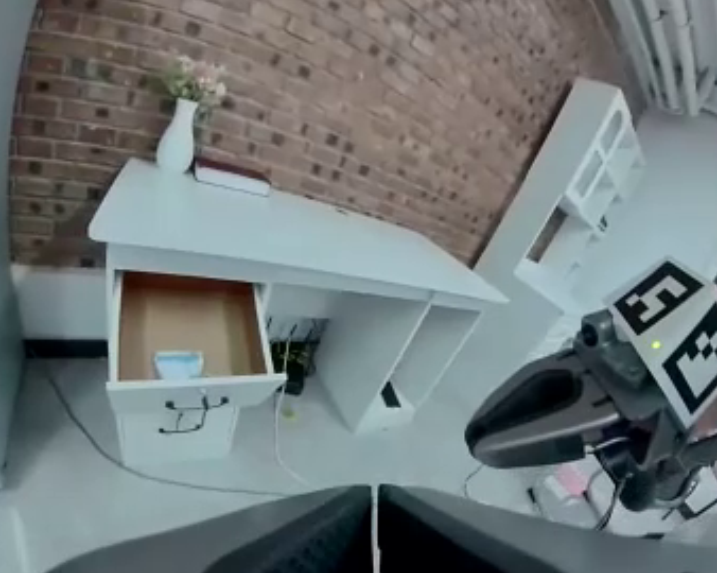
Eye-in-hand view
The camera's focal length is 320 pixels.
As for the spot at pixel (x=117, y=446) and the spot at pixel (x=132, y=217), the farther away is the spot at pixel (x=117, y=446).
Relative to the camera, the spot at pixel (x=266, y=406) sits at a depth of 1.37 meters.
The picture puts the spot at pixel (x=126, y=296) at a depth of 0.69 meters.
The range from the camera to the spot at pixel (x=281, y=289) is 1.45 meters.
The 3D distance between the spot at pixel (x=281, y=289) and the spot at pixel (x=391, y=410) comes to 0.80 meters.
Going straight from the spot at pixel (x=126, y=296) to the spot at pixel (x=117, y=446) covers 0.65 meters.
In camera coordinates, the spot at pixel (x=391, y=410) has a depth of 1.51 meters.
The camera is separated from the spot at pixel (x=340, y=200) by 1.52 meters.
